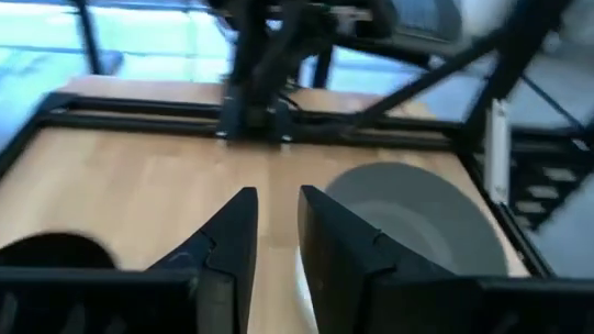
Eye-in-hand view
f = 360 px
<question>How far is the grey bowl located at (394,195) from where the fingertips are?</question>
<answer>Roughly 29 centimetres.</answer>
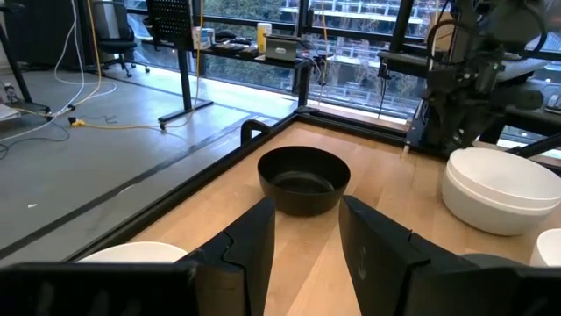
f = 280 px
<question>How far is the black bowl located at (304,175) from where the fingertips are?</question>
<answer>Roughly 45 centimetres.</answer>
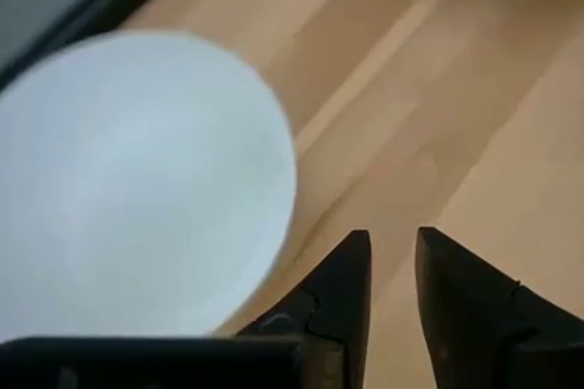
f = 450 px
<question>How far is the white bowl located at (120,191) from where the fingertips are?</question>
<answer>Roughly 20 centimetres.</answer>
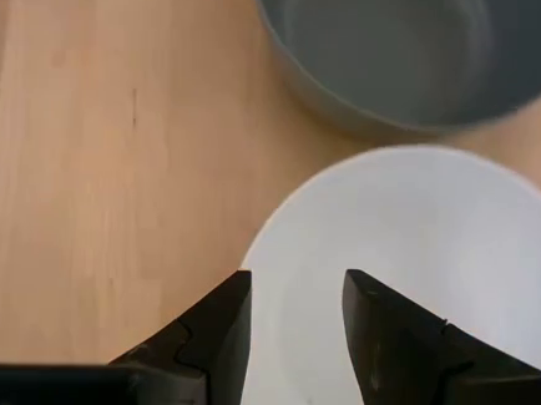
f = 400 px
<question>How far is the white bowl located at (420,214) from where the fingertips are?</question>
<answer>Roughly 12 centimetres.</answer>
